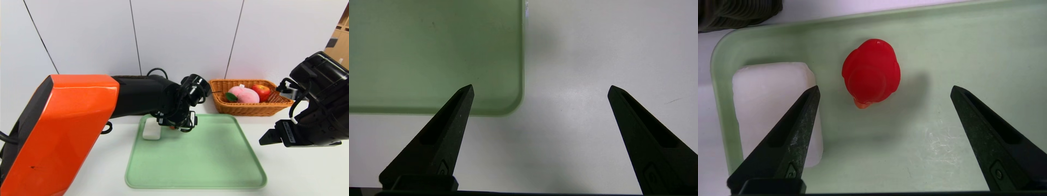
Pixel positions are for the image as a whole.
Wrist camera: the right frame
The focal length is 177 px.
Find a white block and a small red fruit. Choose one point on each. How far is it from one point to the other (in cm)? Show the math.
White block: pixel (769, 103), depth: about 13.3 cm
Small red fruit: pixel (871, 71), depth: about 12.1 cm
Offset in the image plane: about 8.1 cm
Depth offset = 13.3 - 12.1 = 1.2 cm
Distance = sqrt(offset in the image plane^2 + depth offset^2) = sqrt(8.1^2 + 1.2^2) = 8.2 cm
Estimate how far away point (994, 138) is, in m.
0.076
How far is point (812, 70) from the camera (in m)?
0.160
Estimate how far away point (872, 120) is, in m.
0.162
